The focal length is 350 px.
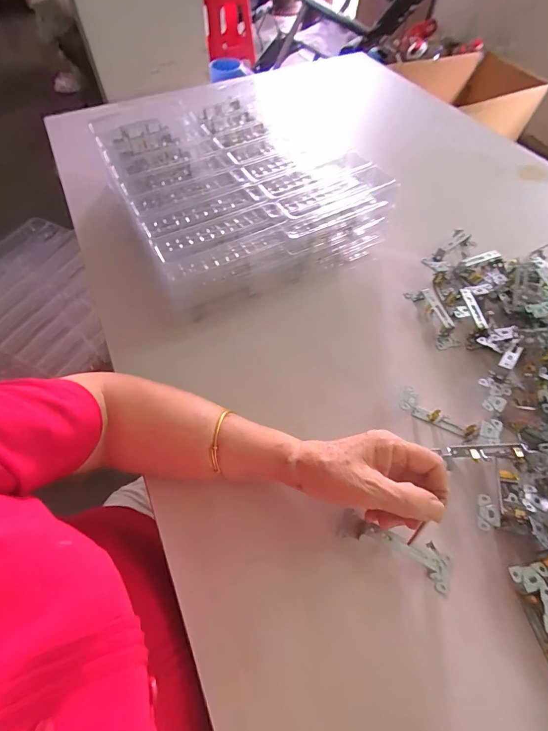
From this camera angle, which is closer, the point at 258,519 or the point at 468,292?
the point at 258,519

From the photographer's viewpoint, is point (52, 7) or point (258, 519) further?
point (52, 7)

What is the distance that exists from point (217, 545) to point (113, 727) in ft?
0.571

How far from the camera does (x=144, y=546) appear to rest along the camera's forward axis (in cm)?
41.7

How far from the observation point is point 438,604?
0.339 metres

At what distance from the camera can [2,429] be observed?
239 millimetres

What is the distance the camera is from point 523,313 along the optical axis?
483mm

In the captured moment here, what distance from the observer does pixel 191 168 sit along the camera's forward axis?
0.542 metres

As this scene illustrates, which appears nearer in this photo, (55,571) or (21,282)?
(55,571)

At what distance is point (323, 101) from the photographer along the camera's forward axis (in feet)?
3.690

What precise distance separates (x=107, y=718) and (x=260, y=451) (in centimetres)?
19.4

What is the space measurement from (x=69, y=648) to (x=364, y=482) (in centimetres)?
21.7

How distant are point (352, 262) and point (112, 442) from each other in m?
0.436

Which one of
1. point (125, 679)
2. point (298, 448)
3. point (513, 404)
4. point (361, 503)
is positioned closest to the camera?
point (125, 679)

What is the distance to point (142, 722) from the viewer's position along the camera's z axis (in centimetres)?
20.5

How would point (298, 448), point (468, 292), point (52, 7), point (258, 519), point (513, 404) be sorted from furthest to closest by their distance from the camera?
1. point (52, 7)
2. point (468, 292)
3. point (513, 404)
4. point (258, 519)
5. point (298, 448)

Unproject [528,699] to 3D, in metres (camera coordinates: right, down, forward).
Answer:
(0.209, 0.275, 0.309)

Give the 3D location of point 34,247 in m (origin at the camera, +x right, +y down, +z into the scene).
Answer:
(-0.588, -0.289, 0.821)

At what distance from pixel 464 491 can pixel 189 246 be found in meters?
0.428

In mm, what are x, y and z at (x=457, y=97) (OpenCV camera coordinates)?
(1102, -1624, 2097)

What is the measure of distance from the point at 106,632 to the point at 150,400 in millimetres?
177

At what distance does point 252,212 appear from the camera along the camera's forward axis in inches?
18.91

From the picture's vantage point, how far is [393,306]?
0.515 meters
